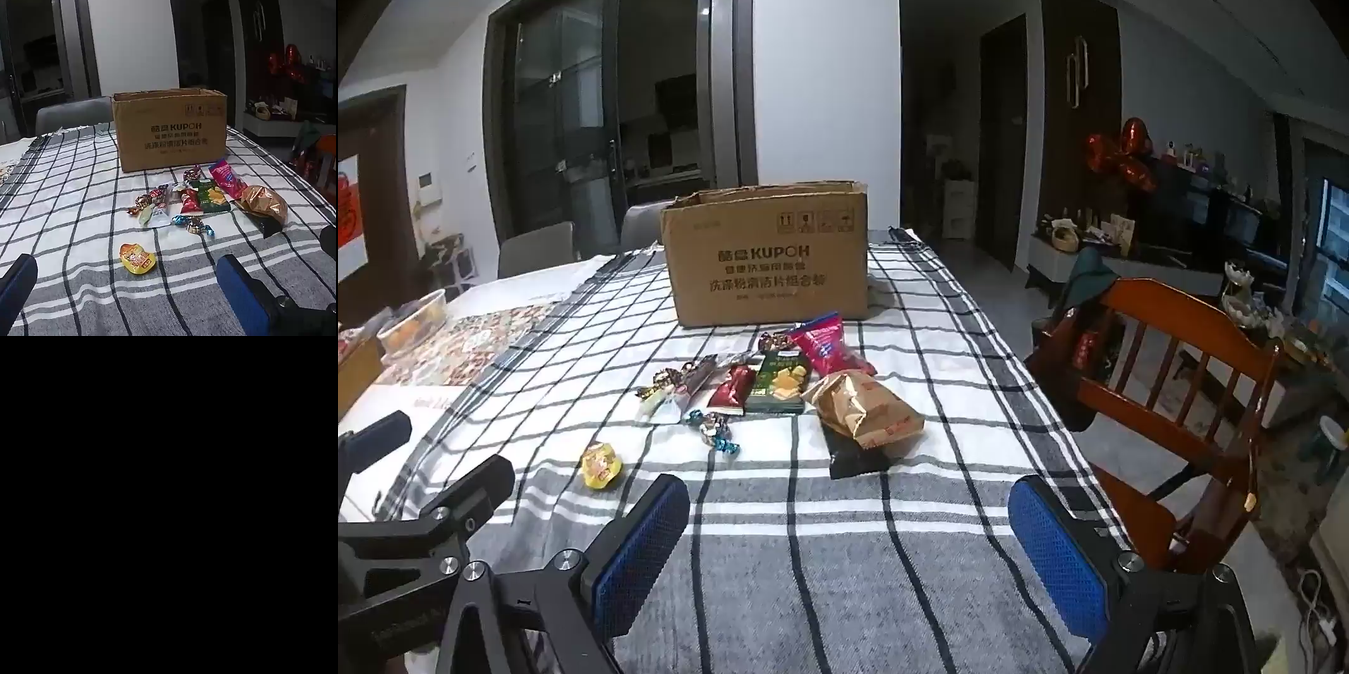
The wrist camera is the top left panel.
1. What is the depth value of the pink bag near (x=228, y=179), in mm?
~375 millimeters
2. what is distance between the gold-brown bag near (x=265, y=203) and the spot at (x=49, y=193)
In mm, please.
~393 millimeters
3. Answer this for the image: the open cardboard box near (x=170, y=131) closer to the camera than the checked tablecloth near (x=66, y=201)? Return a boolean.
false
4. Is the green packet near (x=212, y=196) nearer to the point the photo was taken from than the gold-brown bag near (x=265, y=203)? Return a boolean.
false
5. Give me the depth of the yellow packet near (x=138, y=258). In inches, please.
~9.1 inches
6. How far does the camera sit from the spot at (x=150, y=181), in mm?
~418 millimeters
